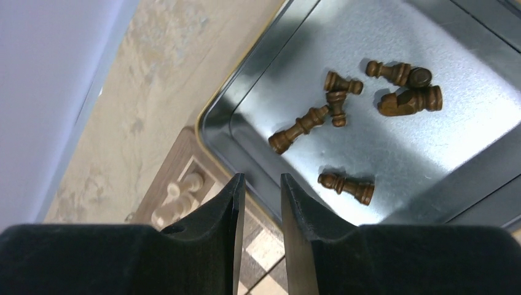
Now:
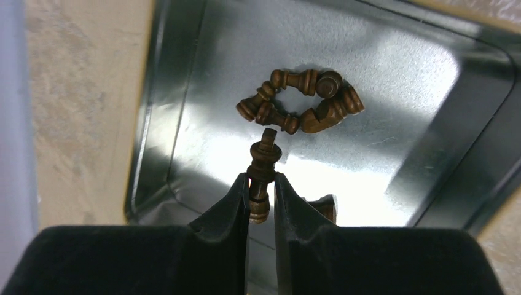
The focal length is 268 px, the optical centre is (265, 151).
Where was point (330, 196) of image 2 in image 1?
[373, 178]
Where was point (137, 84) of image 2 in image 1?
[243, 22]
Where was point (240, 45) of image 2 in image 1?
[353, 20]
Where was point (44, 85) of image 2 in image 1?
out of view
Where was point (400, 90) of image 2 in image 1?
[476, 106]
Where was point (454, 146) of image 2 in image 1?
[503, 171]
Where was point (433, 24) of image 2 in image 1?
out of view
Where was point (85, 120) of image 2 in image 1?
[179, 37]
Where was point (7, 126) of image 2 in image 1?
[106, 18]
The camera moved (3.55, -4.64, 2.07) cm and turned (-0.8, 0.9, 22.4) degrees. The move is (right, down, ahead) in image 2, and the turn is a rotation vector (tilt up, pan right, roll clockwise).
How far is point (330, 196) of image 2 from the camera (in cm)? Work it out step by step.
In image 1: (373, 178)
Lens distortion: small
Corrected for the turn = (373, 178) rotated by (0.8, -0.9, -22.4) degrees = (370, 132)
Disparity in y = 132 − 196 = -64 px
Pixels from centre = 132 − 151 = -19 px
Depth = (focal length × move down − pixels from centre × move ahead) ÷ disparity = (268 × (-4.64) − (-19) × 2.07) ÷ (-64) = (-1243.52 − (-39.33)) ÷ (-64) = -1204.19 ÷ (-64) = 18.8 cm
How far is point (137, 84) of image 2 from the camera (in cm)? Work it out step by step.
In image 1: (243, 22)
Lens distortion: small
Corrected for the turn = (243, 22) rotated by (0.8, -0.9, -22.4) degrees = (190, 36)
Disparity in x = 190 − 137 = 53 px
Pixels from centre = 190 − 265 = -75 px
Depth = (focal length × move right − pixels from centre × move ahead) ÷ disparity = (268 × 3.55 − (-75) × 2.07) ÷ 53 = (951.4 − (-155.25)) ÷ 53 = 1106.65 ÷ 53 = 20.9 cm
